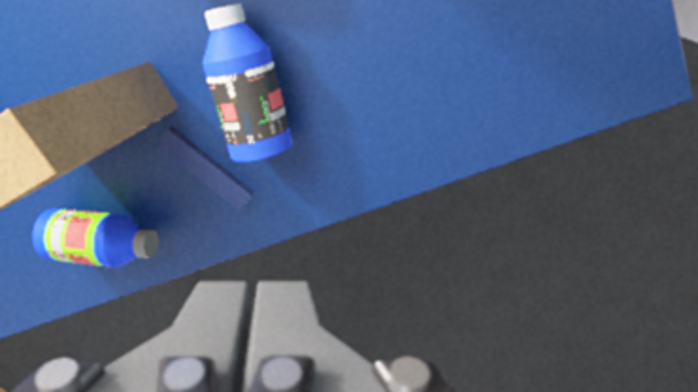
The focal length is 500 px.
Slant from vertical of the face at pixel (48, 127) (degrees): 0°
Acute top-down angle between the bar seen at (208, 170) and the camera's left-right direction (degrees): 39°
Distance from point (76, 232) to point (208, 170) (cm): 15.9 centimetres
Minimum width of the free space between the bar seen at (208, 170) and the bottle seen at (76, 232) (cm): 8.2 centimetres
